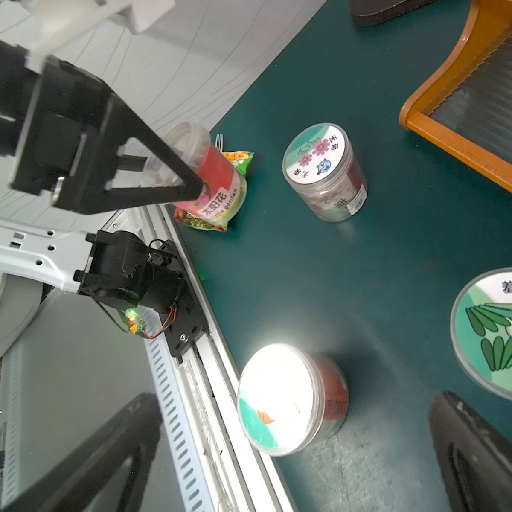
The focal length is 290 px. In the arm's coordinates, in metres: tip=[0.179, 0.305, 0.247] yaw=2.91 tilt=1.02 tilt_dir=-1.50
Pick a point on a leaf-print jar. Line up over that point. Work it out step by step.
Leaf-print jar: pixel (321, 167)
Spot straight below the gripper: (398, 412)
Error right in the picture ≈ -0.032 m
Error up in the picture ≈ 0.226 m
Picture right, in the arm's axes = (cos(yaw), sin(yaw)) = (cos(2.91), sin(2.91)) = (-0.973, 0.230)
Picture up, in the arm's axes = (-sin(yaw), cos(yaw)) = (-0.230, -0.973)
Move = error right × picture right + error up × picture up = -0.032 × (-0.973, 0.230) + 0.226 × (-0.230, -0.973) = (-0.021, -0.227) m
Target = tip + move = (0.179, 0.305) + (-0.021, -0.227) = (0.158, 0.078) m
Distance to move = √((-0.021)² + (-0.227)²) = 0.228 m
Lined up already (within 0.02 m)? 0.228 ≥ 0.02, so no
